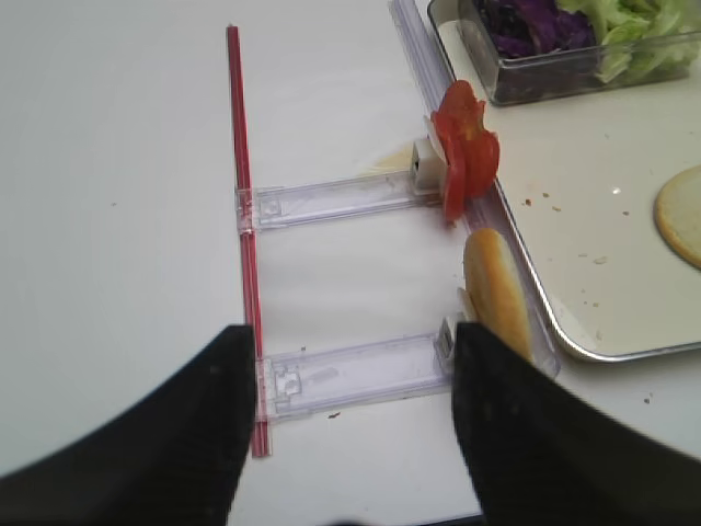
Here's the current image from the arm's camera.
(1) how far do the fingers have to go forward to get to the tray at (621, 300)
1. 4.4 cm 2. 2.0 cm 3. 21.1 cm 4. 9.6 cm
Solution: 3
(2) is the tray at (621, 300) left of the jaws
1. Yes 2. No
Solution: 2
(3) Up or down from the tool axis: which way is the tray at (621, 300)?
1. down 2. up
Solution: 1
